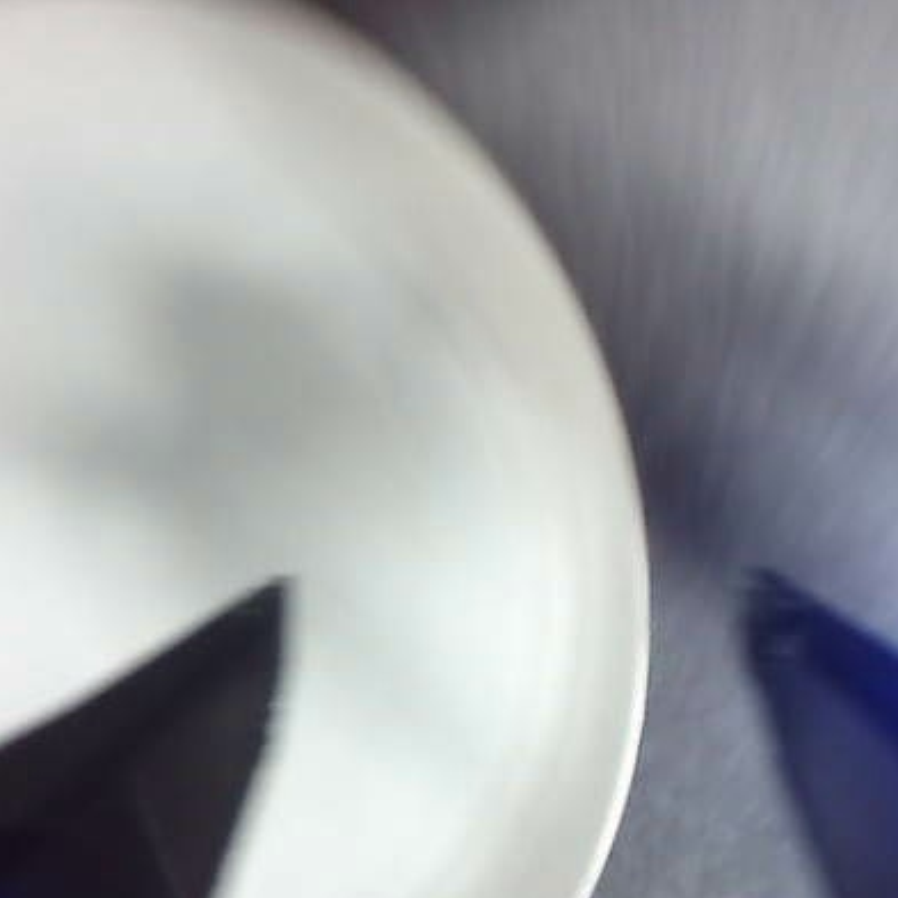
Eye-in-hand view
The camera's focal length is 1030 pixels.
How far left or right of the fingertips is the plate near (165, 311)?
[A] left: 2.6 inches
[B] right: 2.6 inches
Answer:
A
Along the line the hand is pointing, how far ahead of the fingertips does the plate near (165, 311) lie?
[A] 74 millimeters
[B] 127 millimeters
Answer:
A
